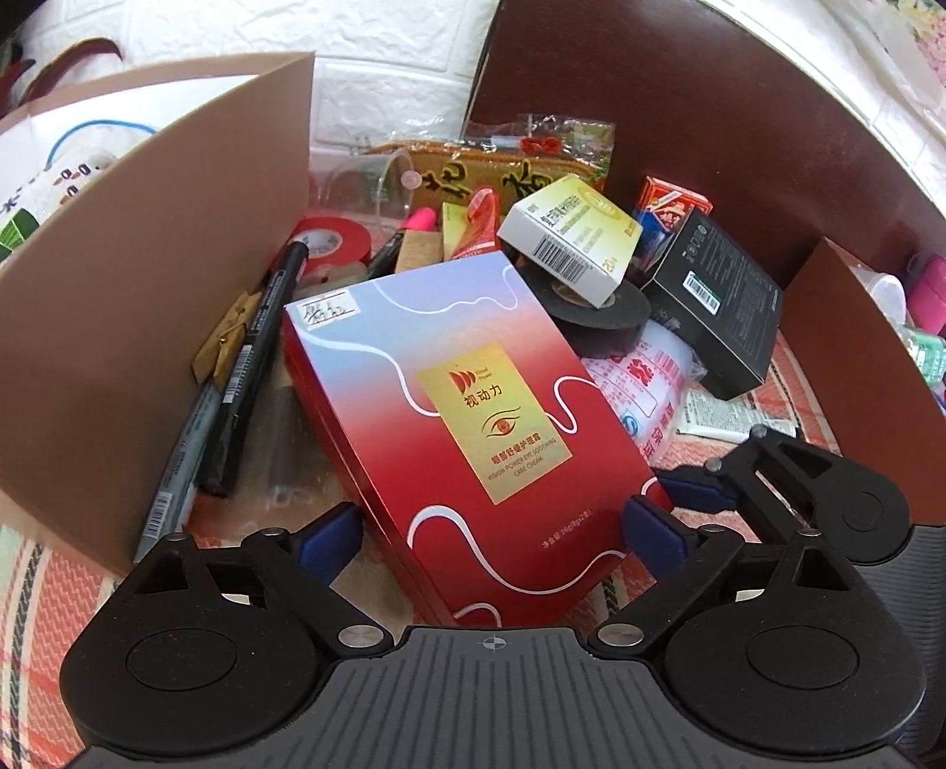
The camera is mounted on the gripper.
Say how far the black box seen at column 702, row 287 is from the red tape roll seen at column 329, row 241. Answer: approximately 23.8 cm
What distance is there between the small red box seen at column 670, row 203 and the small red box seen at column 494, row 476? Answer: approximately 29.5 cm
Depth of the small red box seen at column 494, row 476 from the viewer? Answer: approximately 13.9 cm
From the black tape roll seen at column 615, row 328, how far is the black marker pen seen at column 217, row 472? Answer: approximately 18.9 cm
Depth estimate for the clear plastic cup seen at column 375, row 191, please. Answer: approximately 29.5 cm
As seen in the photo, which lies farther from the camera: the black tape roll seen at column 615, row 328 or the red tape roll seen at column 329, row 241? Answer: the red tape roll
